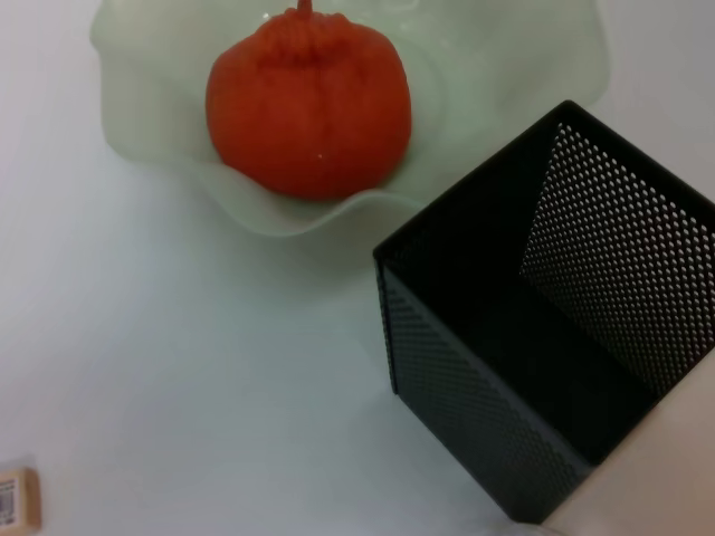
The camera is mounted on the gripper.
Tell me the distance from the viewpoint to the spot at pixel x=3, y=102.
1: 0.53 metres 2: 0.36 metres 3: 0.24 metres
2
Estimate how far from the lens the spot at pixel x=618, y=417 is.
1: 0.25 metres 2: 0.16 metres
1
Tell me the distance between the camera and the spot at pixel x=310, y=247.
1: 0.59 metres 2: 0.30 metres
2
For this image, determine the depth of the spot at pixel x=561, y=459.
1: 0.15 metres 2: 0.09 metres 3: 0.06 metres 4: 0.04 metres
1
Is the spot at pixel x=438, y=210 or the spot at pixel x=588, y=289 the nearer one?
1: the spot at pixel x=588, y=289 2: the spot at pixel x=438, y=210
2
